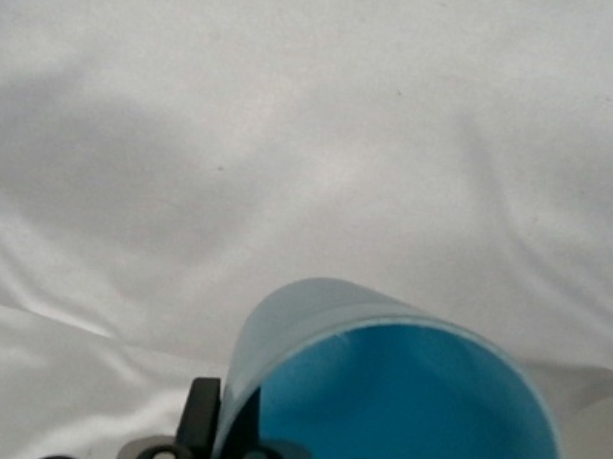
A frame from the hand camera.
Operator: Let me know the depth of point (142, 319). [cm]
Robot: About 35 centimeters
Operator: How far away does the blue cup located at (396, 422) sit from the point where this was shot in cm?
Robot: About 20 centimeters
Operator: Where along the depth axis is point (250, 378), counting from the camera in cm?
Robot: About 13 centimeters
Operator: Identify whichever of point (241, 8) and point (107, 439) lies farther from the camera.
Robot: Point (107, 439)
Operator: Roughly how far is point (63, 381) from the blue cup located at (396, 422) in the actual scene in cm?
Robot: About 25 centimeters
Operator: Tell me the distance from the viewpoint to point (63, 381). [cm]
Robot: About 36 centimeters
